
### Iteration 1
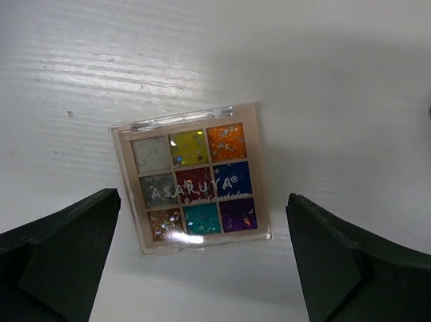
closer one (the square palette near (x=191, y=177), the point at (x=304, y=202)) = the point at (x=304, y=202)
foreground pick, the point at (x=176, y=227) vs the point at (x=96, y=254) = the point at (x=96, y=254)
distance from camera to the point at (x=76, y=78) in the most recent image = 15.7 cm

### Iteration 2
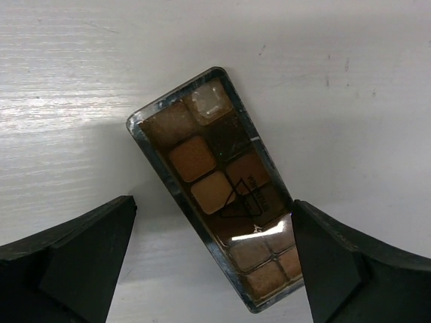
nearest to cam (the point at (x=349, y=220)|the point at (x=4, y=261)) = the point at (x=4, y=261)
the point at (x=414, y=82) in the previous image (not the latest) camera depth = 15.1 cm
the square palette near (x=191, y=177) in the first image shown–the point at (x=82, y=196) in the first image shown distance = 6.3 cm
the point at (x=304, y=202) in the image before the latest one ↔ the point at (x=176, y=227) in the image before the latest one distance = 7.5 cm
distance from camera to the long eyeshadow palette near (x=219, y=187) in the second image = 15.2 cm
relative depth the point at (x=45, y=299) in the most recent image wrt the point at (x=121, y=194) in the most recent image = -7.4 cm
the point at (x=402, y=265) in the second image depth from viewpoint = 6.4 cm
